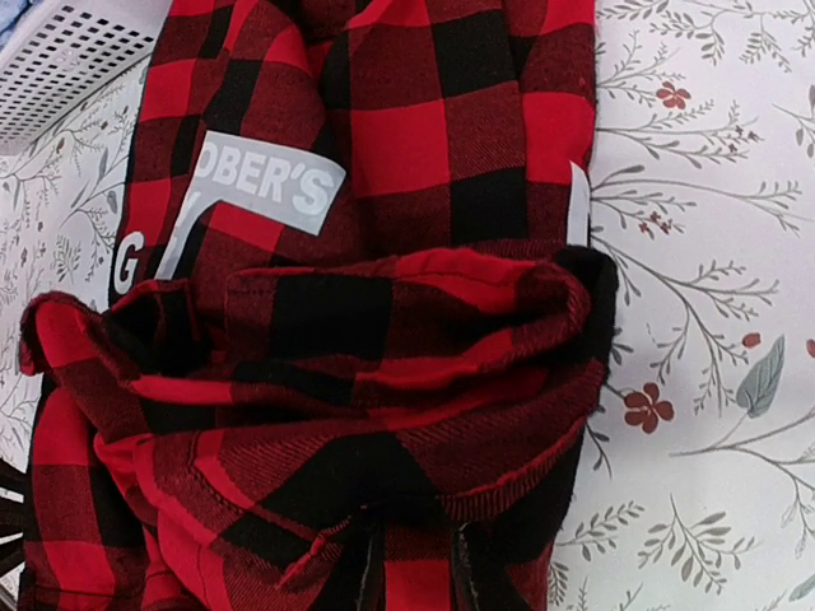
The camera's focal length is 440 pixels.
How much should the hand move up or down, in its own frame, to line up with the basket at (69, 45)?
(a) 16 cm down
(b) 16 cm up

(b) 16 cm up

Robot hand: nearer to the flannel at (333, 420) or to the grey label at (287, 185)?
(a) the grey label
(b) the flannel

(b) the flannel

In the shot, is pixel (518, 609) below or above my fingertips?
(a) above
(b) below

(b) below

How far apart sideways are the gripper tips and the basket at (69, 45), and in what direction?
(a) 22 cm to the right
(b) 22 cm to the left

(b) 22 cm to the left

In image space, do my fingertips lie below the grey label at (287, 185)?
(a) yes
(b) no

(a) yes

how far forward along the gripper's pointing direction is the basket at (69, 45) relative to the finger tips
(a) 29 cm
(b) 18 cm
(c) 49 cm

(b) 18 cm

